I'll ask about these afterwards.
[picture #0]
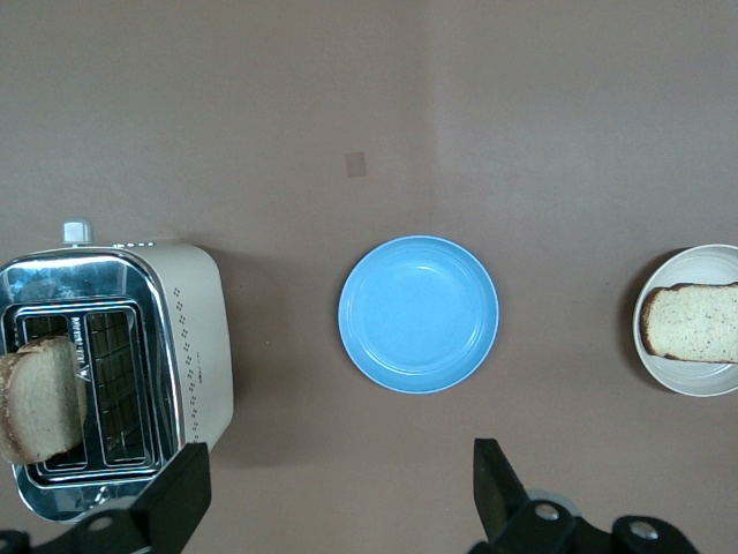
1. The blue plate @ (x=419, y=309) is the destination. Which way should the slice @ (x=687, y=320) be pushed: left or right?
left
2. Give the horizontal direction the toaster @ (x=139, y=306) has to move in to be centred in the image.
right
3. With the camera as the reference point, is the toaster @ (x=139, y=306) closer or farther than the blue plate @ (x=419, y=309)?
closer
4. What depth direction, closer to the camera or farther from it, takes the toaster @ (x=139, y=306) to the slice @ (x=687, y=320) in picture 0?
farther
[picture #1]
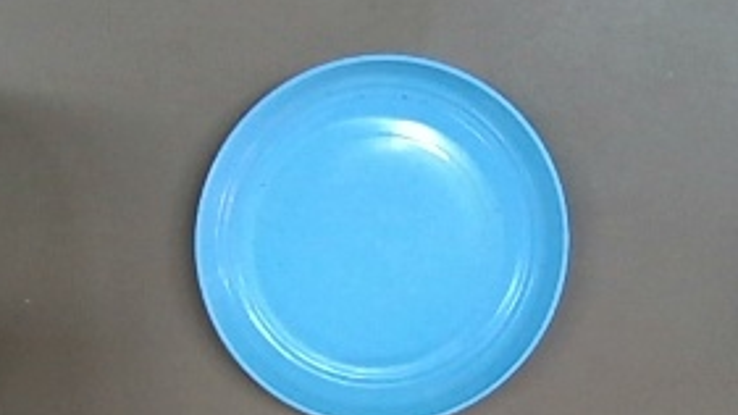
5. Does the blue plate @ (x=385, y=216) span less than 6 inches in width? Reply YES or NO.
NO
